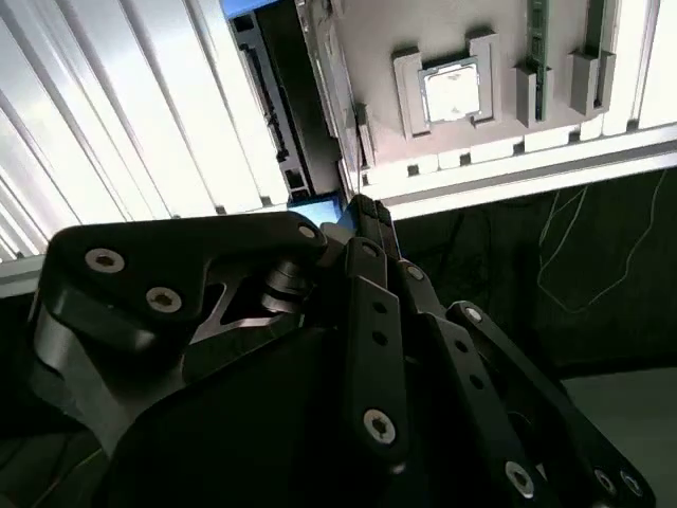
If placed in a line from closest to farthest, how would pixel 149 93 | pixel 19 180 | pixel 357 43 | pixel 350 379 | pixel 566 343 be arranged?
pixel 350 379 → pixel 357 43 → pixel 149 93 → pixel 19 180 → pixel 566 343

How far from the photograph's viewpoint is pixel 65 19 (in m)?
0.27

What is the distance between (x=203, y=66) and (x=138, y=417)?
0.27m

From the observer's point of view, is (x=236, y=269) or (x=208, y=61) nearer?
(x=236, y=269)

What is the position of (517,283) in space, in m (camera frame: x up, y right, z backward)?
(-0.107, 0.618, -1.427)

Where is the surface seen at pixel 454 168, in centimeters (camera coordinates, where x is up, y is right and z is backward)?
(6.4, 9.0, -32.1)

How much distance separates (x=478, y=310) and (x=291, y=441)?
77mm

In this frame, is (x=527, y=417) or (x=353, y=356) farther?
(x=527, y=417)

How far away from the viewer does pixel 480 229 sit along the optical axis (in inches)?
51.58

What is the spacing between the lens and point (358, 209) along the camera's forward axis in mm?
155

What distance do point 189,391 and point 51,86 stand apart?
0.32 m

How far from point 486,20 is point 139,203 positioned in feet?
0.94

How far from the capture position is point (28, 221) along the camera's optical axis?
1.158ft

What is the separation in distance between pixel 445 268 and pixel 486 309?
0.25 meters

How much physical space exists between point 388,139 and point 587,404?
1.80m

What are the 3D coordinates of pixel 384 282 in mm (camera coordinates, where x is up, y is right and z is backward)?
(-8, 13, -113)

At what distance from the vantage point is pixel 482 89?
27.0 centimetres

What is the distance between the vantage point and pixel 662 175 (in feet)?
3.99

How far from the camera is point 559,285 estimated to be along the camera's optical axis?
4.715ft

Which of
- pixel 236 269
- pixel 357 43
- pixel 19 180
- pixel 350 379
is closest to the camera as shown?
pixel 350 379

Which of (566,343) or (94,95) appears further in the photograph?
(566,343)

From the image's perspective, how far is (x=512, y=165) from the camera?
319 mm

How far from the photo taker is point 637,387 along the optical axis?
164.2 centimetres
